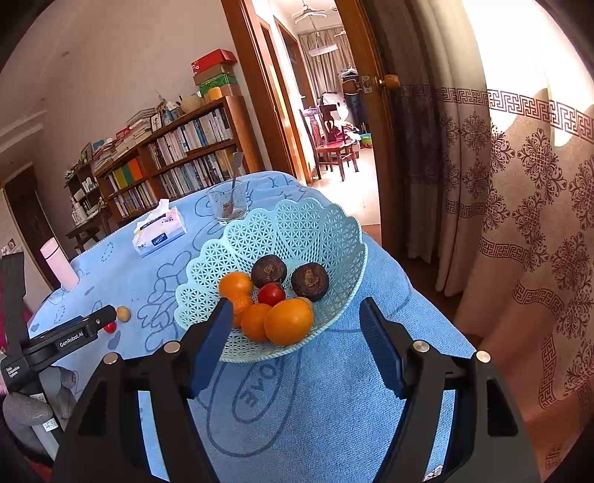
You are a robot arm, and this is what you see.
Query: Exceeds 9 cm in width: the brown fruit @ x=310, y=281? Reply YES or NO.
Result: NO
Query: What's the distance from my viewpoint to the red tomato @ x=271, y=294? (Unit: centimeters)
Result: 22.6 cm
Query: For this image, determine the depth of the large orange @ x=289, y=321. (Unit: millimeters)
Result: 172 mm
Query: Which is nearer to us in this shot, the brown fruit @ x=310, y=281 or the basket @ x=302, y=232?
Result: The brown fruit
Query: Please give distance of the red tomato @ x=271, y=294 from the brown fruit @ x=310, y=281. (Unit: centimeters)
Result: 4.2 cm
